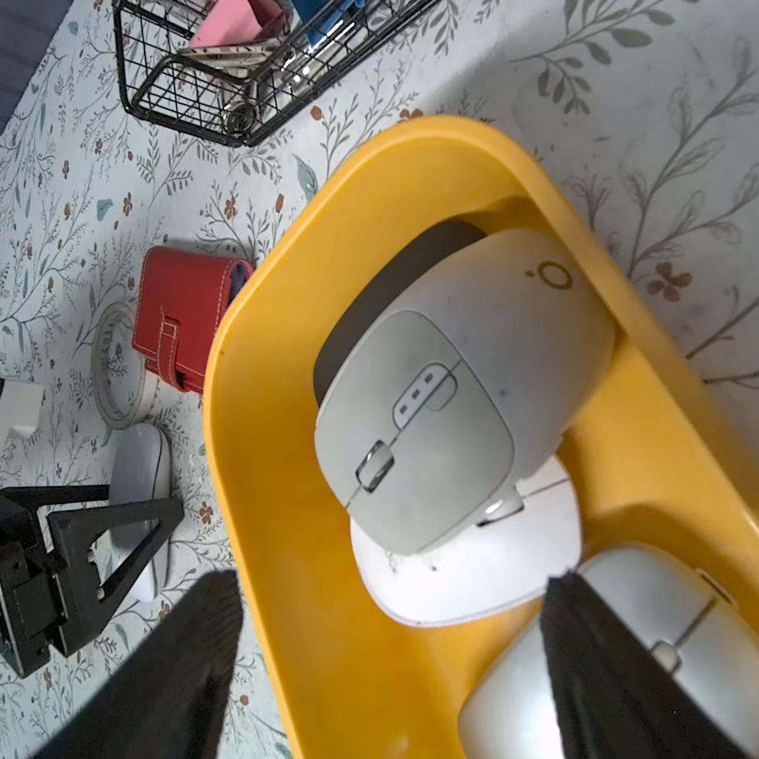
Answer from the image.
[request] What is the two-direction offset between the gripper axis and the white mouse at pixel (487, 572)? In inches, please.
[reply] The gripper should go 1.2in right and 2.2in down.
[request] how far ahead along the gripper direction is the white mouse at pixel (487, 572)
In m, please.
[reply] The white mouse at pixel (487, 572): 0.048m.
